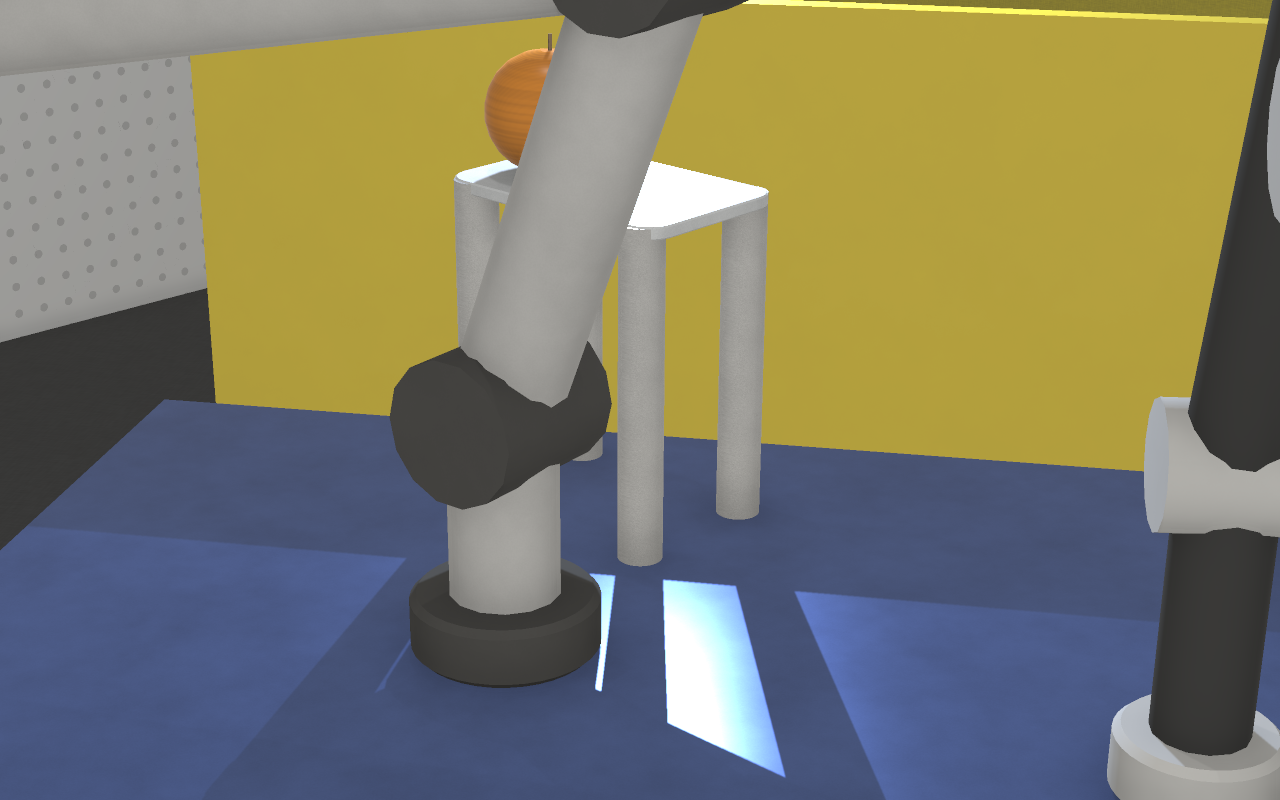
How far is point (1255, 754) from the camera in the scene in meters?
0.987

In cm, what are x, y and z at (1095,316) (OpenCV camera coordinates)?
(33.0, -6.1, 149.0)

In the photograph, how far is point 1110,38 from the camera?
1.418 meters

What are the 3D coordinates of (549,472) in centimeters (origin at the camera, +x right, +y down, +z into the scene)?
(-4.9, 3.9, 110.2)

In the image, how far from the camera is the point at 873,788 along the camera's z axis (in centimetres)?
102.1

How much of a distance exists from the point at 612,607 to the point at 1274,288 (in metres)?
0.475

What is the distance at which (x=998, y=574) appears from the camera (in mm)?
1246

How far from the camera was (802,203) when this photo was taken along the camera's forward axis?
4.918 ft

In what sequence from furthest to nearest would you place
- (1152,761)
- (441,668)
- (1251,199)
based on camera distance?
(441,668) → (1152,761) → (1251,199)

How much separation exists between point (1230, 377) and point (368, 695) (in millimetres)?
484

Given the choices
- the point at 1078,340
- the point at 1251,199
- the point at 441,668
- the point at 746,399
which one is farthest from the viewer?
the point at 1078,340

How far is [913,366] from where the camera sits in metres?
1.529

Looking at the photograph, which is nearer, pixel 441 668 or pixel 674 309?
pixel 441 668

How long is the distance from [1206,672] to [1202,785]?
54 mm

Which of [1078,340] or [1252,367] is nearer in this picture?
[1252,367]

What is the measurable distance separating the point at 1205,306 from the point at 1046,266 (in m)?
0.116

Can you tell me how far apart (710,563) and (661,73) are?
386 mm

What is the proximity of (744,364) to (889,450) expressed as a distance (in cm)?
30.9

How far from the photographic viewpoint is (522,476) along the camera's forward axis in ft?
3.532

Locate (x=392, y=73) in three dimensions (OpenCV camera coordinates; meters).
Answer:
(-0.183, -0.241, 1.519)

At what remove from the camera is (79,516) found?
51.84 inches

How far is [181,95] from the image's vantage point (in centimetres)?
404.9

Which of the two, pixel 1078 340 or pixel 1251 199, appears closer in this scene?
pixel 1251 199
